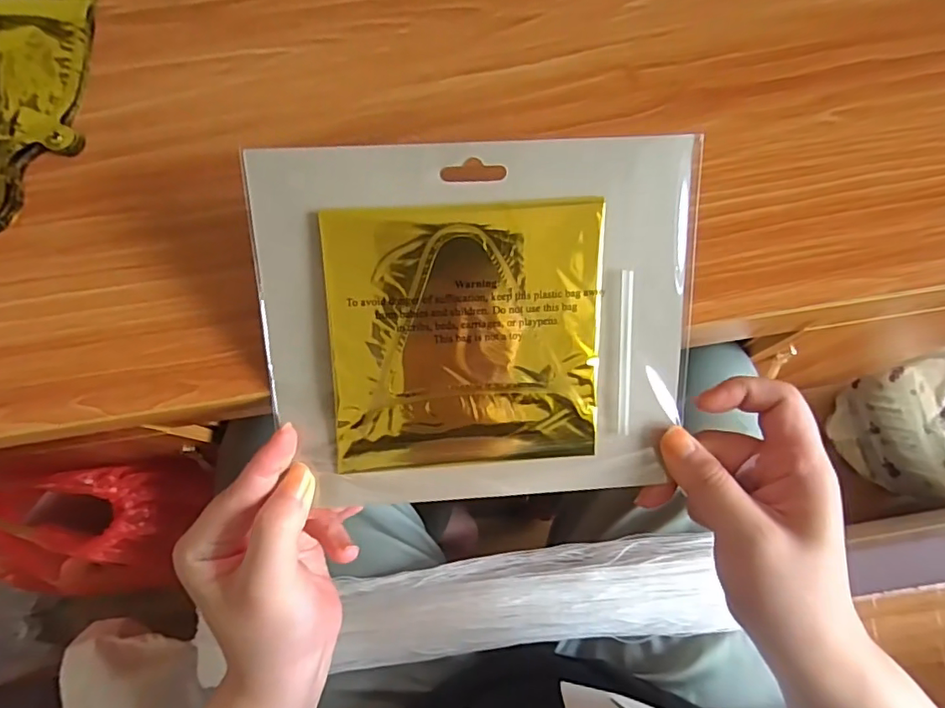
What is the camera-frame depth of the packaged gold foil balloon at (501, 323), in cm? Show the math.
Edges: (258, 308), (689, 308)
True span parallel to the image plane ≈ 19.6 cm
Span in the image = 689 − 258 = 431 px
Focal length ≈ 560 px
Distance = focal length × true span ÷ span in the image = 560 × 19.6 ÷ 431 = 25.5 cm
